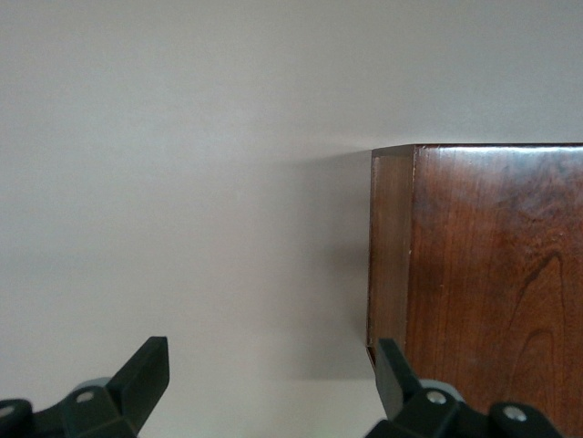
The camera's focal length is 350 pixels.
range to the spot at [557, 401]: 0.41 meters
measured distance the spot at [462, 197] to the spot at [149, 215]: 0.48 meters
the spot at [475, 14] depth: 0.54 meters
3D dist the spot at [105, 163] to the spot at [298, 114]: 0.33 meters
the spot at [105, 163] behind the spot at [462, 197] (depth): 0.21 meters
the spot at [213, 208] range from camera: 0.59 meters
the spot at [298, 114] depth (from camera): 0.56 meters
